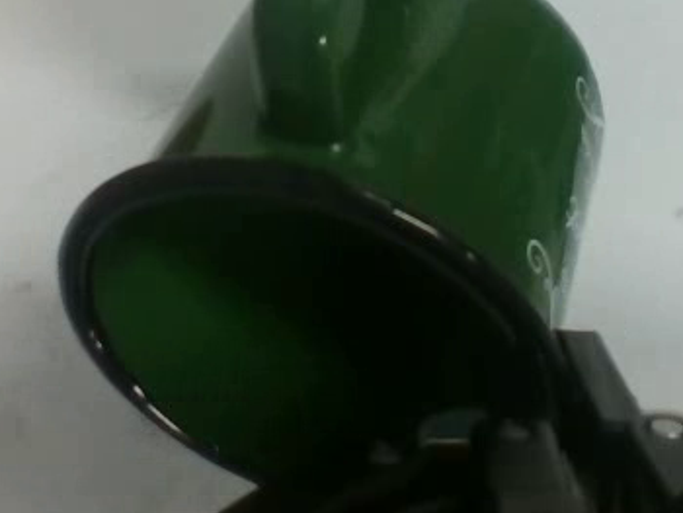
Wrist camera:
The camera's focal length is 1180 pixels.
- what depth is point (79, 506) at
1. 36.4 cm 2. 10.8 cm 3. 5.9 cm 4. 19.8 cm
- 1
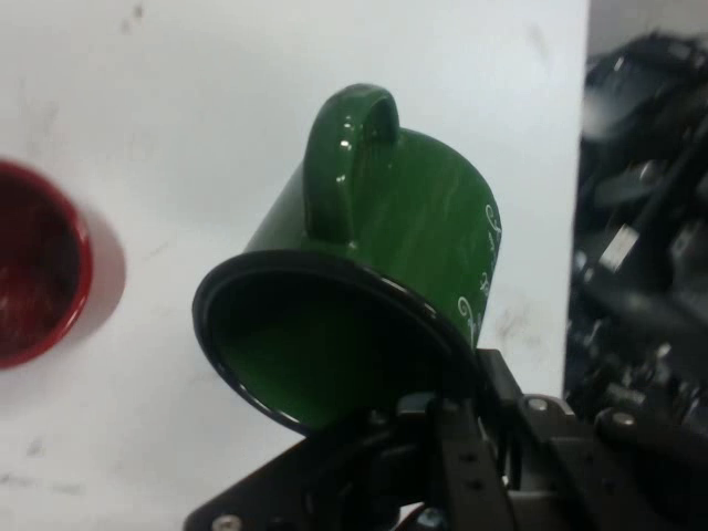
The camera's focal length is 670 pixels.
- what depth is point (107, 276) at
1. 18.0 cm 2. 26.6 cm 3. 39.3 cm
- 3
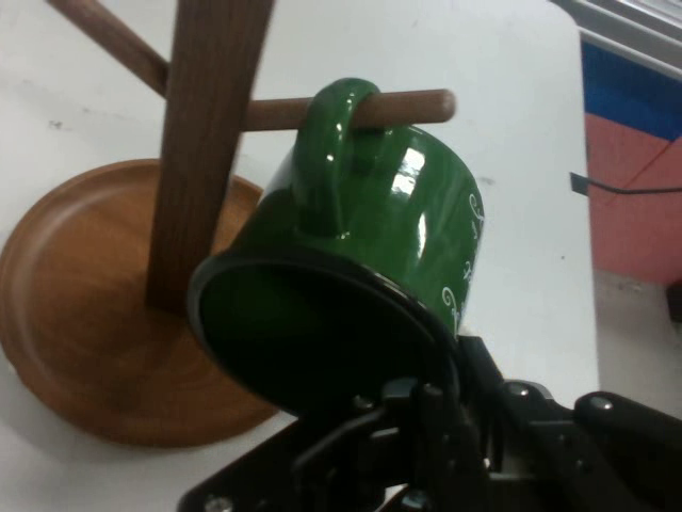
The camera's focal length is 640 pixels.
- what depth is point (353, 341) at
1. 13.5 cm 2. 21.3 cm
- 2
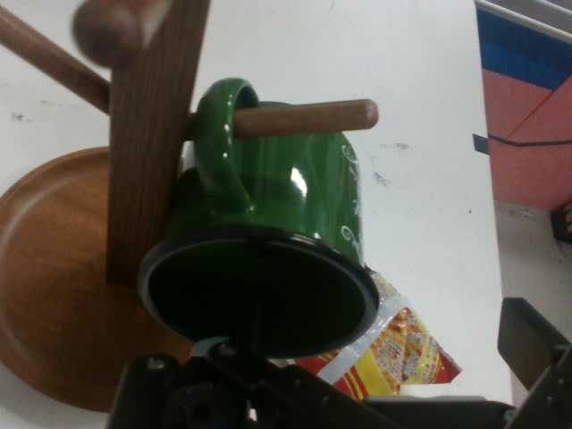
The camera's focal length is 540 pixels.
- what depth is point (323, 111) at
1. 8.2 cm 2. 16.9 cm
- 2
